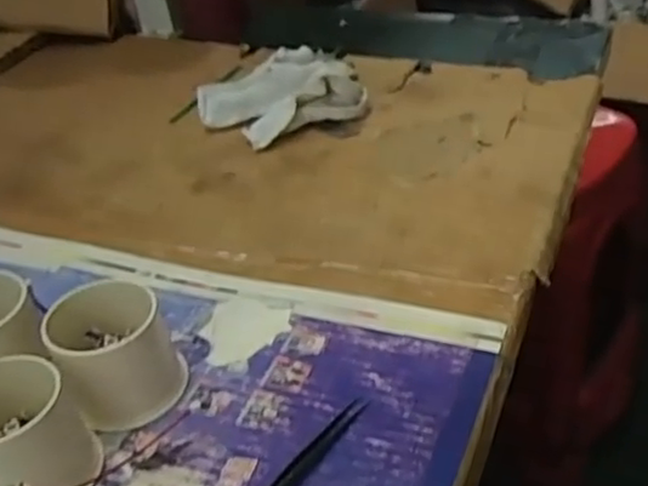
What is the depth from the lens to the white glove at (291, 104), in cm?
57.5
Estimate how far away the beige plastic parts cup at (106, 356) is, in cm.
36.7
